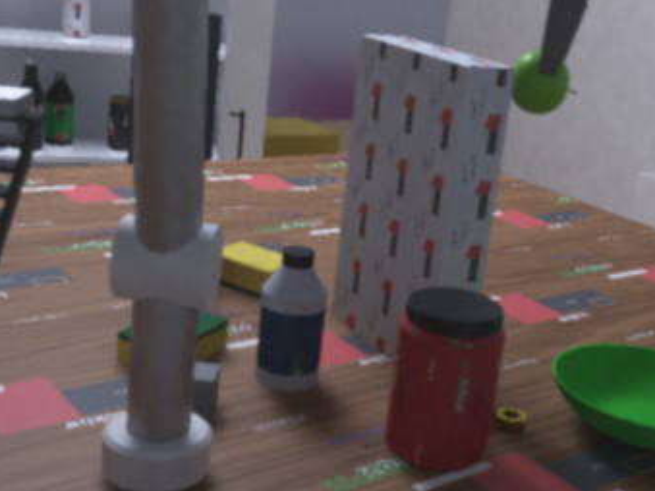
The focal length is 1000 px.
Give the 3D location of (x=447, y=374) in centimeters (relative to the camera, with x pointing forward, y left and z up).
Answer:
(78.9, -9.5, -10.2)

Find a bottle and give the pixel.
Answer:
[290,323]

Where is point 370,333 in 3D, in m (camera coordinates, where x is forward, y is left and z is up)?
(1.057, -0.045, -0.092)

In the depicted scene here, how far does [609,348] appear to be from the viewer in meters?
1.00

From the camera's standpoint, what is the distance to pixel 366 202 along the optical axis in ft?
3.44

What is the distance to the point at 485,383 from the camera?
2.631 ft

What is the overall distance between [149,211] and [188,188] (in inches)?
1.22

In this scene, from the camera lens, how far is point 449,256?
936 millimetres

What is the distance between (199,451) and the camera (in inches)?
30.11

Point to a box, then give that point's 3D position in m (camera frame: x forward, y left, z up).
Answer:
[418,180], at (0.959, -0.087, 0.062)

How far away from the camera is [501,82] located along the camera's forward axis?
2.954ft

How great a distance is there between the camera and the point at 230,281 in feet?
3.86

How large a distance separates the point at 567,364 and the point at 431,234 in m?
0.19

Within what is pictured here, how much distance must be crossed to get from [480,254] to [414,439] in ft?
0.71

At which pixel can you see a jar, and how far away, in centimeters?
(445,379), 79.1 centimeters

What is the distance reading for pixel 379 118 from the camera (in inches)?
39.96
